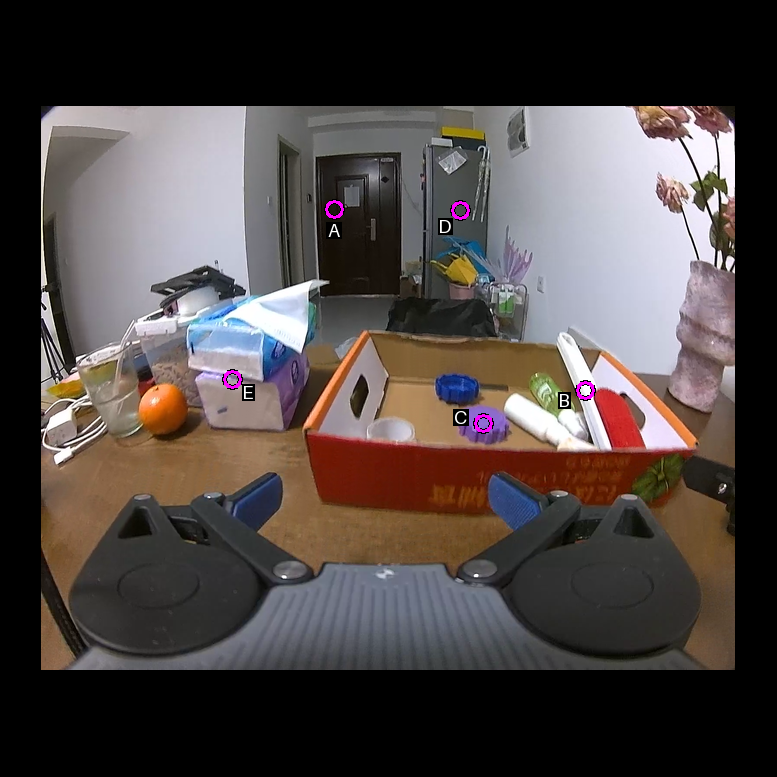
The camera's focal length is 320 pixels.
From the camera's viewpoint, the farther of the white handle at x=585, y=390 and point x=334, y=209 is point x=334, y=209.
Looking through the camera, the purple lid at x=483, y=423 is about thirty-two centimetres away.
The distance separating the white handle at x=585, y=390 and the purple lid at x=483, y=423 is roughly twelve centimetres.
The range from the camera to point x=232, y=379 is thirty centimetres.
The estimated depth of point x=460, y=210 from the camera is two hundred forty-five centimetres.
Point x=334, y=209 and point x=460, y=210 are two hundred twenty-two centimetres apart.
